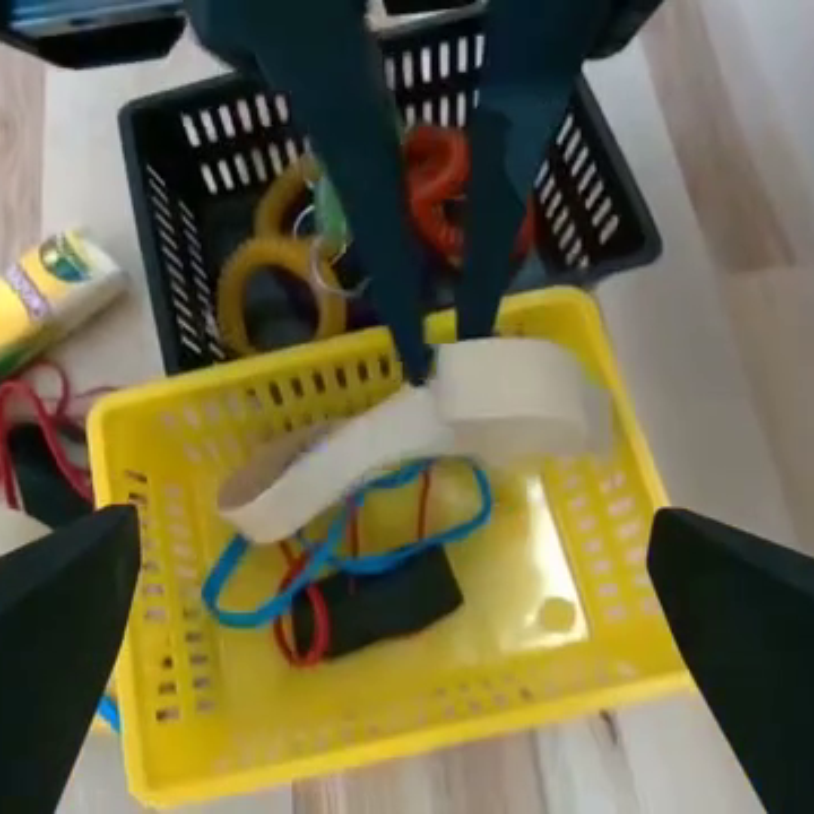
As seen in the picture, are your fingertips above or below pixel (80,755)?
above
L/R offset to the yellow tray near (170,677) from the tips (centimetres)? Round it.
left 6
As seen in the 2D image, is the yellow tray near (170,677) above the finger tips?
no
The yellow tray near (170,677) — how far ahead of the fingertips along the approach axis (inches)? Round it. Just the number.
3
